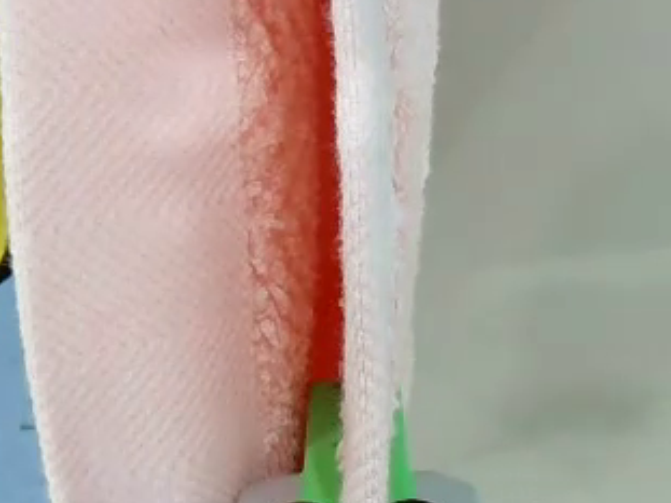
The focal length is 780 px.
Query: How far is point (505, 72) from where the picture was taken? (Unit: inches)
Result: 18
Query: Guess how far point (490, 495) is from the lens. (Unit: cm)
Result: 51
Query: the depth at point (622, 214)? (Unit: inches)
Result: 18
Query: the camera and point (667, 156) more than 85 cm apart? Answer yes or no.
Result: No.
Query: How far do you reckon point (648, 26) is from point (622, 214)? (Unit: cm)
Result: 12
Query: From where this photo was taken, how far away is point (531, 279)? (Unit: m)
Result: 0.48
